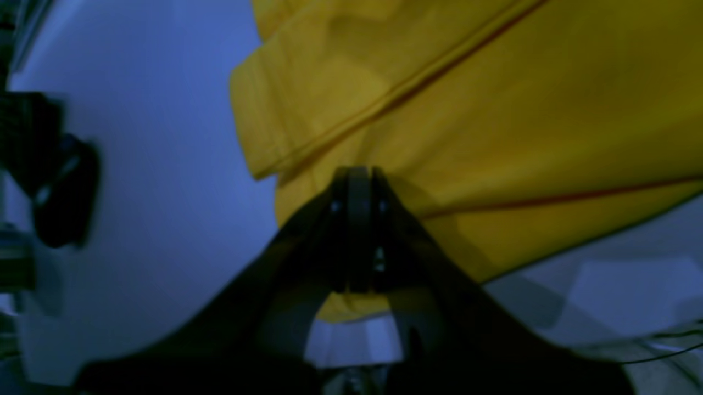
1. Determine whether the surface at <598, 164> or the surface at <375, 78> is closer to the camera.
The surface at <598, 164> is nearer.
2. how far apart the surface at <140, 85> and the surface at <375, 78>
Roughly 22.1 centimetres in a straight line.
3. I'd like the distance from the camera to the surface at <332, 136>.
Close to 13.8 centimetres.
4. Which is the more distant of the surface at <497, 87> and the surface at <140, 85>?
The surface at <140, 85> is the farther one.
